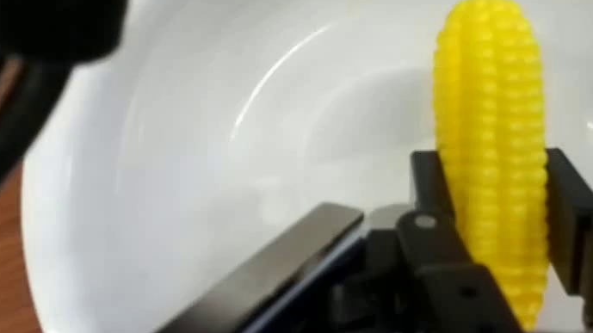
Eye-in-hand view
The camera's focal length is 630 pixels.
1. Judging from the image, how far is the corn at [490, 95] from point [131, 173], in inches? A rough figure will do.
approx. 4 in
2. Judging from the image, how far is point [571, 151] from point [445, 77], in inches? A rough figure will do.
approx. 3 in
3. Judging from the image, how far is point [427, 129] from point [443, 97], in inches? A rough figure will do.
approx. 3 in
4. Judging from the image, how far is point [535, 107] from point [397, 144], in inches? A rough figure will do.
approx. 3 in
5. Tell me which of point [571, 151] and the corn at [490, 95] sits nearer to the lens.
the corn at [490, 95]
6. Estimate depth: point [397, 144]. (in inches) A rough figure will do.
approx. 9 in
